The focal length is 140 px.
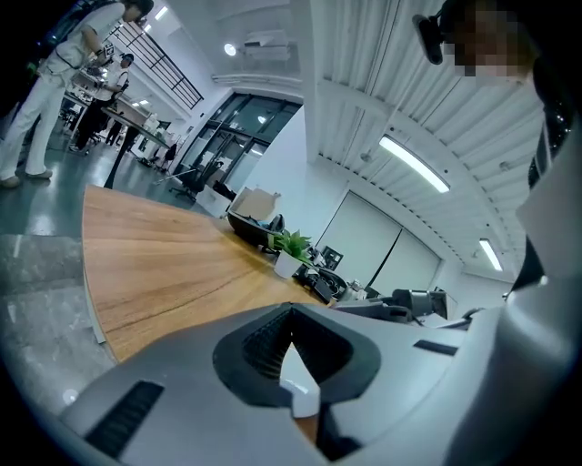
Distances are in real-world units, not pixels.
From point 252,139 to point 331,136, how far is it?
2790mm

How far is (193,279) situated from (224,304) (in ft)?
0.277

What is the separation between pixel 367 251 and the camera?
3.314 meters

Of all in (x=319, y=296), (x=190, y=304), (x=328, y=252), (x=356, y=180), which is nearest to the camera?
(x=190, y=304)

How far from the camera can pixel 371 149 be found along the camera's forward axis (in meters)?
1.840

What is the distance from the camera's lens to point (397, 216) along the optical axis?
3.106 m

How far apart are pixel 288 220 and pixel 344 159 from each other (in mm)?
1988

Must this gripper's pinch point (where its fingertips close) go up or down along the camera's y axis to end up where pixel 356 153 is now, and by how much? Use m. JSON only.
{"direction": "up", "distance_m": 1.742}

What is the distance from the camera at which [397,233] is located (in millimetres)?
3218

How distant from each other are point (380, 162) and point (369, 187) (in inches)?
38.40

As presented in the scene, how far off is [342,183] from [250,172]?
266.1 centimetres

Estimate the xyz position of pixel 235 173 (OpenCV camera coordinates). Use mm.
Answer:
(-1710, -1934, 3906)

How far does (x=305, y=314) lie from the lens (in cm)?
8.6

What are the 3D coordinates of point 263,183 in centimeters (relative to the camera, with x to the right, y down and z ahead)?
(-73.3, -137.8, 346.8)

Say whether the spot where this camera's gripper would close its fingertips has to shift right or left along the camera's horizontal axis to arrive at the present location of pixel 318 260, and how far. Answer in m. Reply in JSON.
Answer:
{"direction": "right", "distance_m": 0.146}

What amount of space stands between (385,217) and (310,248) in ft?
11.263

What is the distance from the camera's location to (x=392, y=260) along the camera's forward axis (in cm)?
324.5

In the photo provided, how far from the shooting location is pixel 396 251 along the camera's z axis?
3231mm

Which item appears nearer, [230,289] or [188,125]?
[230,289]

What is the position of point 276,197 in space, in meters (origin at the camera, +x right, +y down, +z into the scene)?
(-0.359, -0.954, 3.412)

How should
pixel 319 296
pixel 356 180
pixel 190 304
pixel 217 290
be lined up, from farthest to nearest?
pixel 356 180 > pixel 319 296 > pixel 217 290 > pixel 190 304

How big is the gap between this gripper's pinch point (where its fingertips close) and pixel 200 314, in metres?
0.189

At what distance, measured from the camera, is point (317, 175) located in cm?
331.6

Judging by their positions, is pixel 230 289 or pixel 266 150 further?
pixel 266 150

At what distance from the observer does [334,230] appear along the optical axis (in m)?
3.385

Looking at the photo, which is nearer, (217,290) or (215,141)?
(217,290)

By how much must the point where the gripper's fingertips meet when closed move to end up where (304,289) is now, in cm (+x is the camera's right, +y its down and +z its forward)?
(4.9, 18.5, 47.0)
